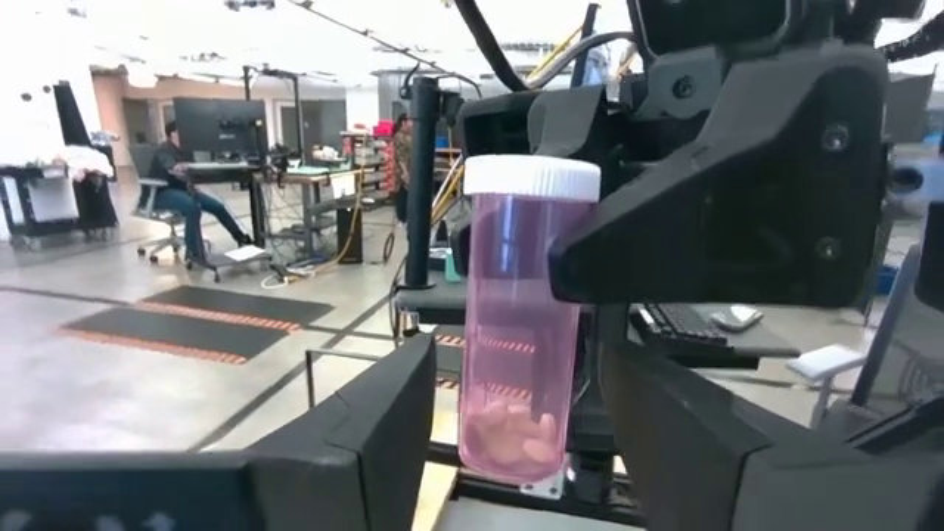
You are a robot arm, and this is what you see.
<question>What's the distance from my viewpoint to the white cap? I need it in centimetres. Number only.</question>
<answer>8.8</answer>
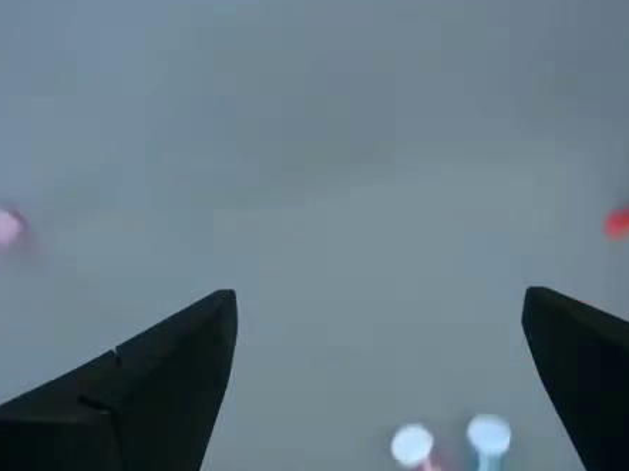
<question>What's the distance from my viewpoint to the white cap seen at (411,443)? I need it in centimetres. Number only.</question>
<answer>31.0</answer>
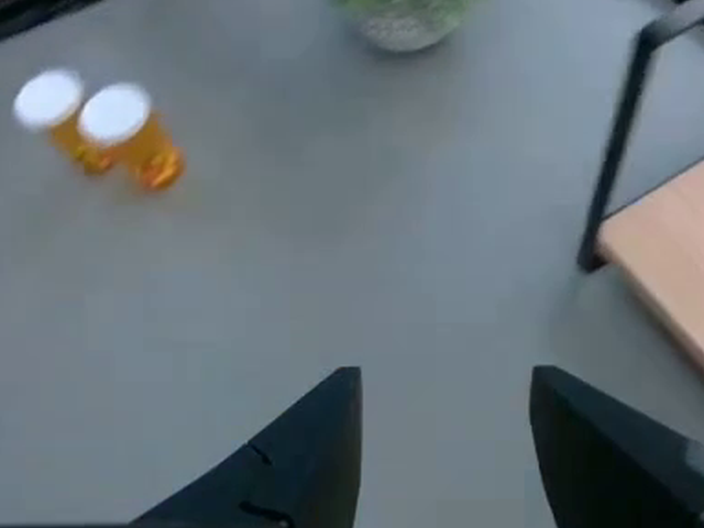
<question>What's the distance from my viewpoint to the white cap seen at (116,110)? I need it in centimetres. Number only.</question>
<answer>39.8</answer>
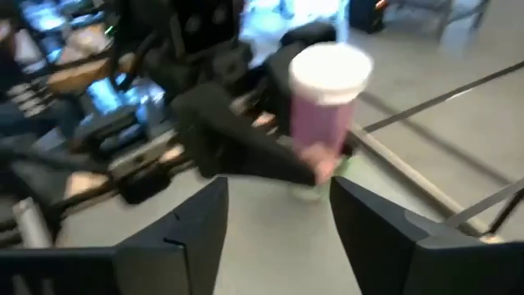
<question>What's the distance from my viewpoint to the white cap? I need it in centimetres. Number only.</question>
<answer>9.1</answer>
